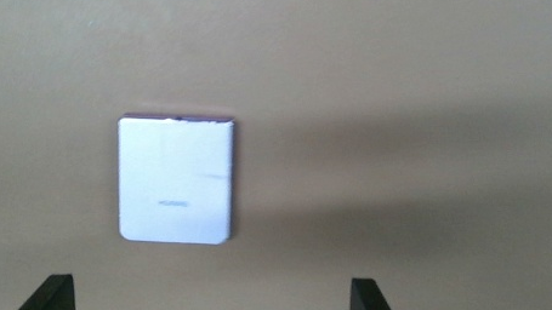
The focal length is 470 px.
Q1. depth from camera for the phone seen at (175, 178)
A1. Depth: 31.9 centimetres.

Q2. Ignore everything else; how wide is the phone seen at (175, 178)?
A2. Around 7.9 centimetres, I'd say.

